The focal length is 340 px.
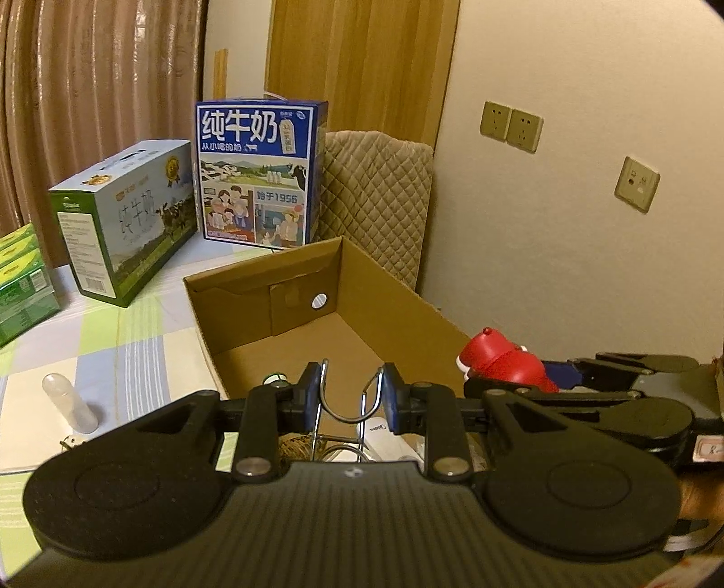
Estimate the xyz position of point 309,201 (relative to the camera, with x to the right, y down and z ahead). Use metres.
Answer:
(-0.077, -0.153, 0.584)

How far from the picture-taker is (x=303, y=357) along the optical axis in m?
0.44

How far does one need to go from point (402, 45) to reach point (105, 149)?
46.54 inches

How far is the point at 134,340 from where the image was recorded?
0.42m

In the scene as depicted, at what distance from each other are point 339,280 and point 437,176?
0.61 metres

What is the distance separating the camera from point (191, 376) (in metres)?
0.39

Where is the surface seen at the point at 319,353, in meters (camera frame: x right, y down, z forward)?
(-0.045, 0.089, 0.450)

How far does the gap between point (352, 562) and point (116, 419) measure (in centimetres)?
41.5

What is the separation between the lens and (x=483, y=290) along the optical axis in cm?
90.1

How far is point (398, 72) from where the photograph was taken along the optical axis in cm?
69.9

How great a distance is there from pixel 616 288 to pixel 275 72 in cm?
83.9

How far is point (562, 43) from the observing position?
484 millimetres

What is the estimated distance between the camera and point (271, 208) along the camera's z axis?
596mm

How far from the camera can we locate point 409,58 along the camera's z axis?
686 mm

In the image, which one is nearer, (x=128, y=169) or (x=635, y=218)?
(x=128, y=169)

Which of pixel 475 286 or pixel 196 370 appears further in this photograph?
pixel 475 286

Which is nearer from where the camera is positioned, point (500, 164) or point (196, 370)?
point (196, 370)
